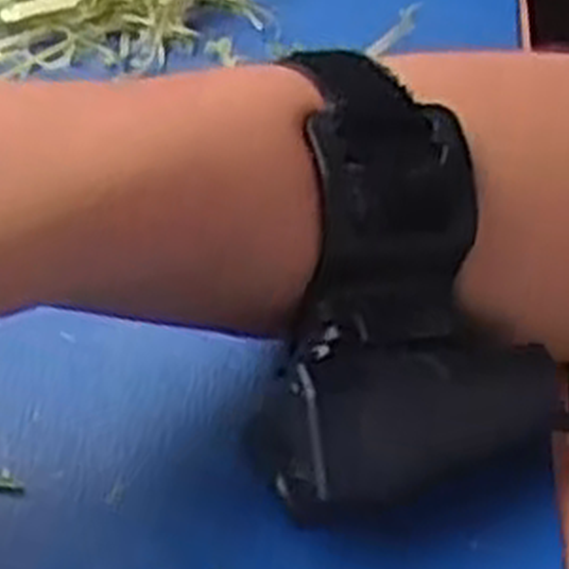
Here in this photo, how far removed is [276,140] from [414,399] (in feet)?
0.211

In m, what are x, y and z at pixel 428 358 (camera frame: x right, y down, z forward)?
(0.032, 0.016, 0.285)

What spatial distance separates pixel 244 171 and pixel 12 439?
0.096m

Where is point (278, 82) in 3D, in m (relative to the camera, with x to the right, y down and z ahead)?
(-0.001, -0.045, 0.279)

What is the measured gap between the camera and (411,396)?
27.9 centimetres

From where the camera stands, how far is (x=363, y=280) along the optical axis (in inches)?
11.12

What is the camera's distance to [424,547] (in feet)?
0.957

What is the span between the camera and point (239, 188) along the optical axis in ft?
0.841

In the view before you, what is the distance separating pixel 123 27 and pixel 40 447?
7.66 inches

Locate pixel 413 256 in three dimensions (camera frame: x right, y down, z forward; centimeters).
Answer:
(2.8, -0.6, 27.8)

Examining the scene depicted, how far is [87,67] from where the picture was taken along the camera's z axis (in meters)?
0.435

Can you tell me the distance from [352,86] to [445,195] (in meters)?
0.032

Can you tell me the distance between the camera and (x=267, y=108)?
26.8cm

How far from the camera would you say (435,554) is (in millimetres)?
291

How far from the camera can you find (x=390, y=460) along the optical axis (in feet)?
0.893

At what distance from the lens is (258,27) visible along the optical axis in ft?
1.504
